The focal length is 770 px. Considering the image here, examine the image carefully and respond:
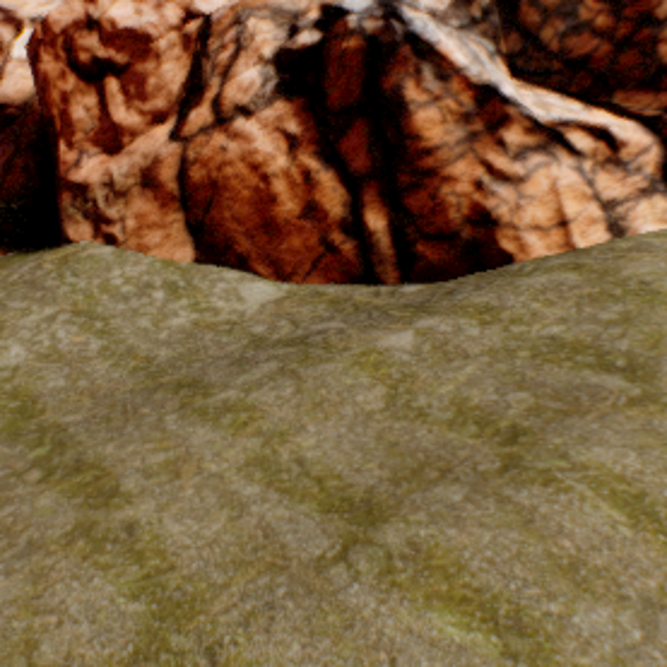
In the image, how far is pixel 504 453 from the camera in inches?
522

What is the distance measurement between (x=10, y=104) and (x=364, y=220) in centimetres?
2176

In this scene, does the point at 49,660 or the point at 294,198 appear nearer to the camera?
the point at 49,660

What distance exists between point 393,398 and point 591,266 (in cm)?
741

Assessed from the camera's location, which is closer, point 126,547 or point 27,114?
point 126,547

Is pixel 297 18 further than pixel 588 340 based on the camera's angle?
Yes

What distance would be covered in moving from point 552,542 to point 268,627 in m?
3.98

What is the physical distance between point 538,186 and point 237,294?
9663 millimetres

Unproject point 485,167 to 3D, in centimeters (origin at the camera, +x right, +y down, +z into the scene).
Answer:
(433, -497, 2275)

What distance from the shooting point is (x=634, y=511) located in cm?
1170

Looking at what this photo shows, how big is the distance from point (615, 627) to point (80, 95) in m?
27.4

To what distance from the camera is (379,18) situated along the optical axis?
76.2 ft

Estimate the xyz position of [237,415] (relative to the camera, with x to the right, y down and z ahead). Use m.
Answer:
(-1.97, 1.54, 15.33)

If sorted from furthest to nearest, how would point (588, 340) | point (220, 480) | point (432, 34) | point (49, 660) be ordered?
point (432, 34), point (588, 340), point (220, 480), point (49, 660)

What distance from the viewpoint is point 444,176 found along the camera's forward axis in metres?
22.9

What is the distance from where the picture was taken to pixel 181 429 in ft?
49.1

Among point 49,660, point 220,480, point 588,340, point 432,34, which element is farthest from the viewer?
point 432,34

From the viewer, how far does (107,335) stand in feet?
72.3

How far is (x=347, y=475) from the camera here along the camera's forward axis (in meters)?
13.1

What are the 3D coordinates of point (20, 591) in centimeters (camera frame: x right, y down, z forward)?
(-439, 353, 1073)

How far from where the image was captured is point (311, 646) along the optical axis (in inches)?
377

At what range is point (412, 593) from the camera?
10.3 meters

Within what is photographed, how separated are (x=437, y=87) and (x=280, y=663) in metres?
17.7
